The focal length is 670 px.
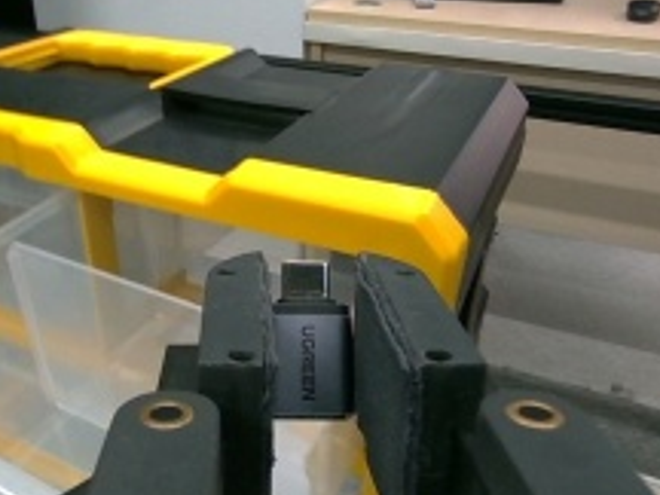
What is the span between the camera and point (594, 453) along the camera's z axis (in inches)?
2.63

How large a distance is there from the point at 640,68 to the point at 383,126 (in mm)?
1138

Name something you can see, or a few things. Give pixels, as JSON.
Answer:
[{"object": "small black USB adapter", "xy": [310, 362]}]

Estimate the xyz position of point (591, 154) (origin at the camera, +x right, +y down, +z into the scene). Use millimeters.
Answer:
(507, -182, 1377)

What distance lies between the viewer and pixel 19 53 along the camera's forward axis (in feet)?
1.086

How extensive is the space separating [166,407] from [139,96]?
21.3cm

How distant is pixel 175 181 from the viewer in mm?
213

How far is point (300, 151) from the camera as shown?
214 millimetres

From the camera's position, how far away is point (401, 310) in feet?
0.292

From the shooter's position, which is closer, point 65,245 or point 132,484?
point 132,484

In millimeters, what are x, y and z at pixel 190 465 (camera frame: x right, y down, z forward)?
(-13, 21, 61)

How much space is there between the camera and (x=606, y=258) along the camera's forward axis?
6.669ft

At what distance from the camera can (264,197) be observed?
0.638ft

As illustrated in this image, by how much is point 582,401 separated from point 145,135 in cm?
144.2

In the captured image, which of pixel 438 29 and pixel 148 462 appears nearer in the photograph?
pixel 148 462

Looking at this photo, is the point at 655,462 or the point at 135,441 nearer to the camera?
the point at 135,441

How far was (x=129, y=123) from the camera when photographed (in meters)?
0.246

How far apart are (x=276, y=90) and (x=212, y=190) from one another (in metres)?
0.090
